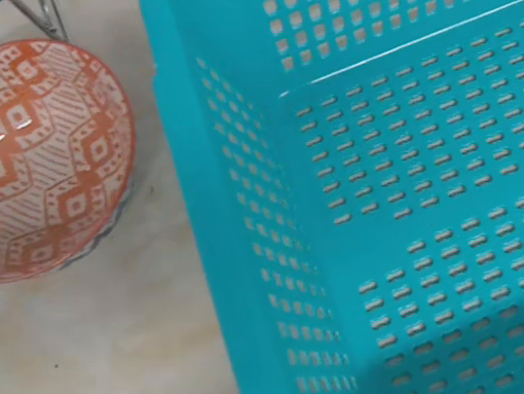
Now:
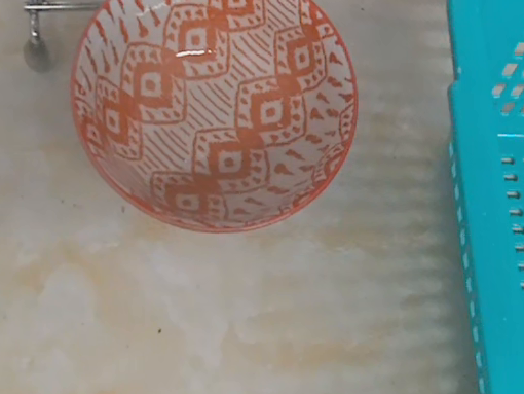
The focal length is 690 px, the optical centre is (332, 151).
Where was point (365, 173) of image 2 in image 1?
hidden
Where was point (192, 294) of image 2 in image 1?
[77, 325]
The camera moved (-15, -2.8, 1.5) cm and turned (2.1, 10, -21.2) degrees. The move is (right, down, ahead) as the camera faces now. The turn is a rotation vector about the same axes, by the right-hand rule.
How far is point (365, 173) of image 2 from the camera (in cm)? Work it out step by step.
Match in image 1: hidden, so can't triangulate
Depth: about 34.4 cm
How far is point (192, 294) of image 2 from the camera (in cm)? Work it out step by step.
Match in image 1: (77, 325)
Lens distortion: small, but non-square pixels can throw off triangulation
Depth: about 30.6 cm
